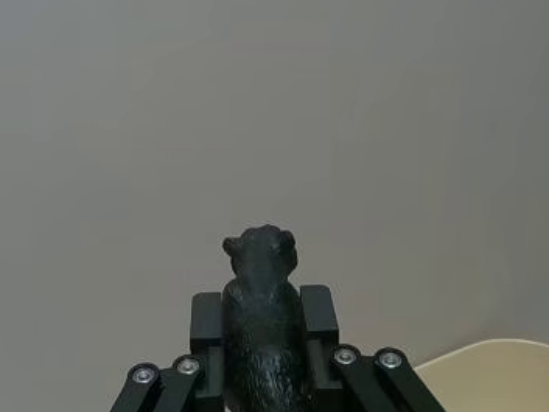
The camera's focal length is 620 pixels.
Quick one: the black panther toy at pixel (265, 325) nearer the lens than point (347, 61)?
yep

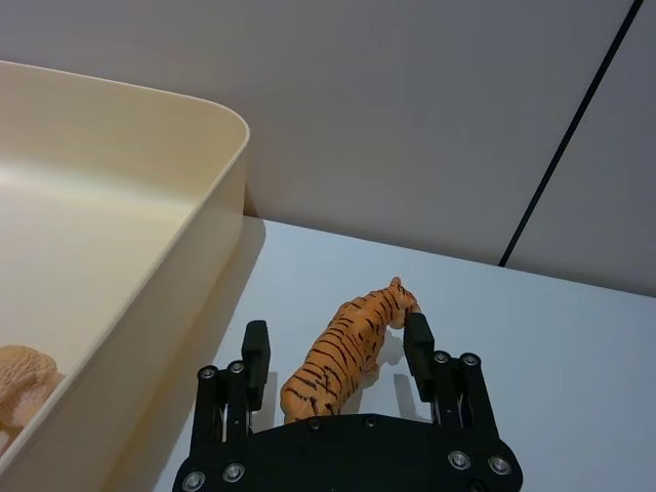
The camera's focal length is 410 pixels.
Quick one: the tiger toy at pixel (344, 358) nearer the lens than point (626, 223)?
yep

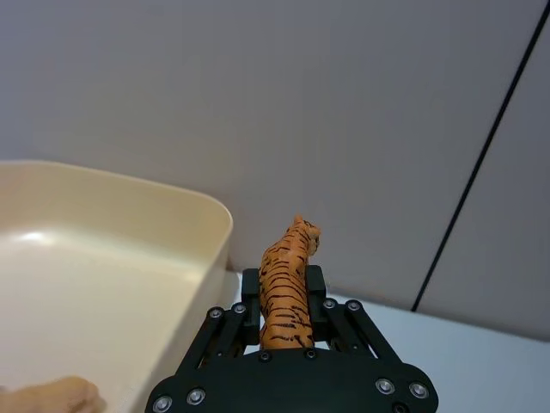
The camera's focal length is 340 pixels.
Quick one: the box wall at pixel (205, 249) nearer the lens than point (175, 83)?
nope

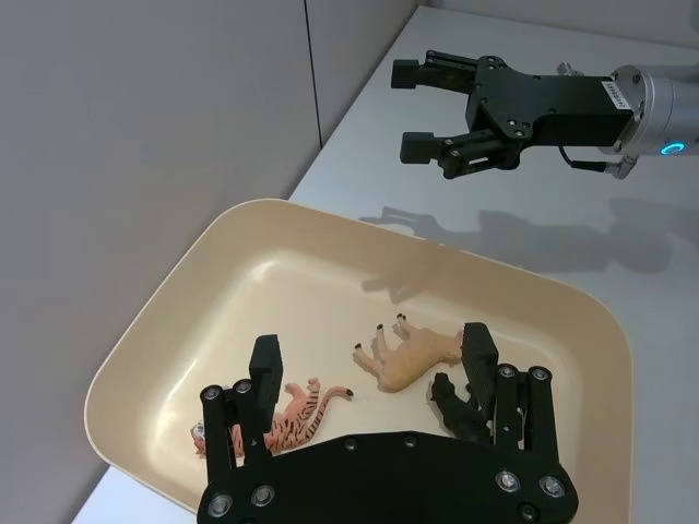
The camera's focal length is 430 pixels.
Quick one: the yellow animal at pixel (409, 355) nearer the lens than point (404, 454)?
nope

